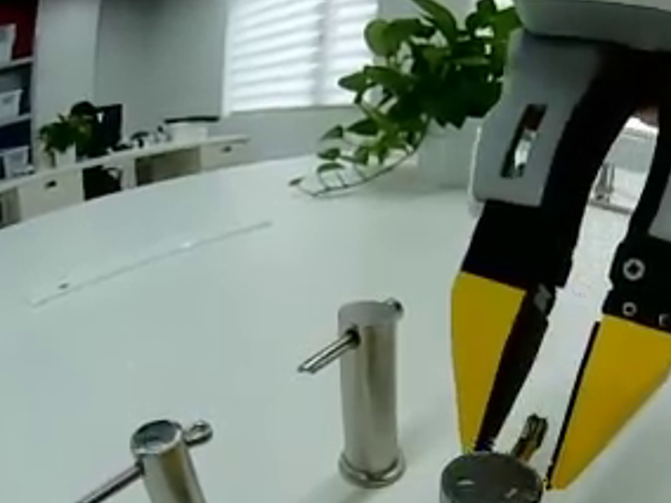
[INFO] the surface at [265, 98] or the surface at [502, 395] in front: surface at [502, 395]
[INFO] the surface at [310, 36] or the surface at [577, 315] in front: surface at [577, 315]
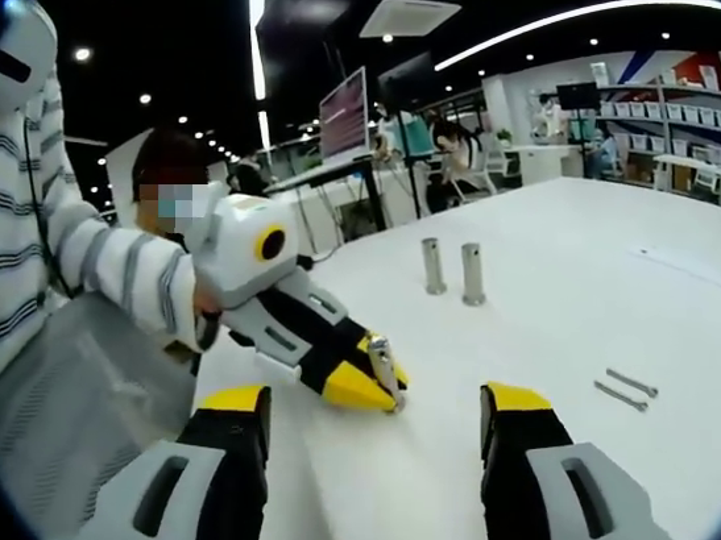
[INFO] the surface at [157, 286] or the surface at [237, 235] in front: surface at [237, 235]
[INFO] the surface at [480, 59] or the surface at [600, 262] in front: surface at [600, 262]
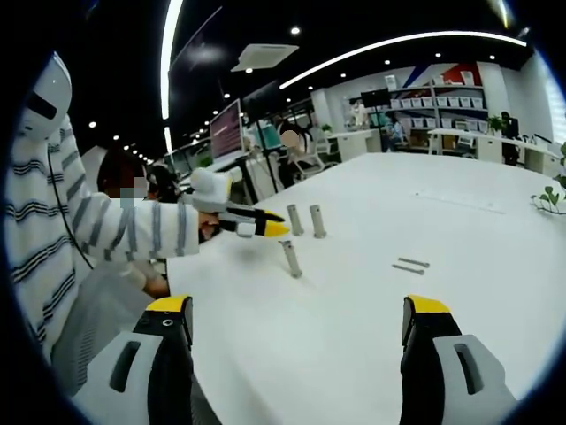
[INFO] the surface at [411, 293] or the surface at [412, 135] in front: surface at [411, 293]
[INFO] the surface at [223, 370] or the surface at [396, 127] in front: surface at [223, 370]
